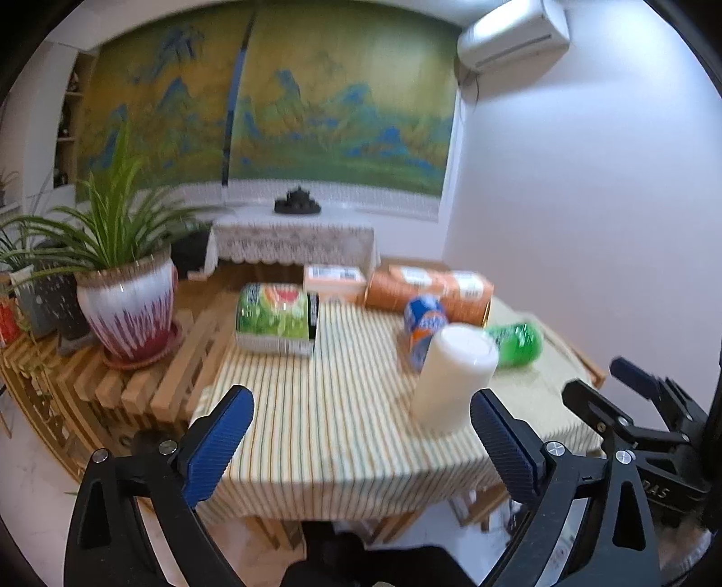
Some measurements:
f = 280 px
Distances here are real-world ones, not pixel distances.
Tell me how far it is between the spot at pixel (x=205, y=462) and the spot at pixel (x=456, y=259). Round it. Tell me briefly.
About 1.9 m.
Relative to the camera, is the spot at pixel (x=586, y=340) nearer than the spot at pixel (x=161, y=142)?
Yes.
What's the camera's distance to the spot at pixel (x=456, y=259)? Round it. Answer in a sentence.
I'd estimate 1.8 m.
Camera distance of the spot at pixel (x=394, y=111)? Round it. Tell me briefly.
Depth: 1.5 m.
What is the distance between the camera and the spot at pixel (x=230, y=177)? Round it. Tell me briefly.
1.5 m or so.
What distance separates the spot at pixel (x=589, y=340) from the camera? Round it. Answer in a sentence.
I'd estimate 0.8 m.
